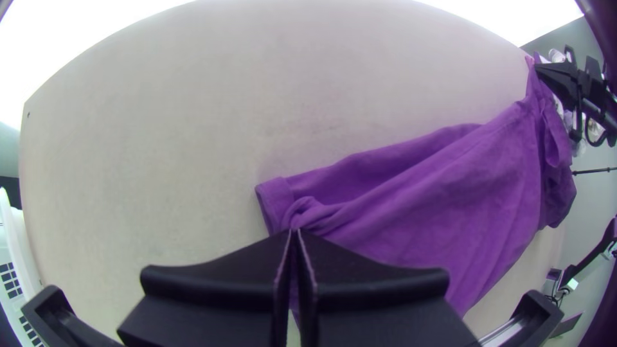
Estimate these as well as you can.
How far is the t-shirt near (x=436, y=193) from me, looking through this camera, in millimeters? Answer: Depth: 136 mm.
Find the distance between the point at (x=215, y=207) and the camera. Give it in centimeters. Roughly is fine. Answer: It's 13 cm away.
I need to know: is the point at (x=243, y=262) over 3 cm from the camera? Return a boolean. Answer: true
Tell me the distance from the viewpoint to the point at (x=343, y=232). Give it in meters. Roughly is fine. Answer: The depth is 0.13 m.
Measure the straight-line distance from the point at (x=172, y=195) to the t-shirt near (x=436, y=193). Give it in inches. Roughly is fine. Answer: Around 7 in.
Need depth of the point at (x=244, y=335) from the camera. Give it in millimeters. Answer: The point at (x=244, y=335) sits about 32 mm away.
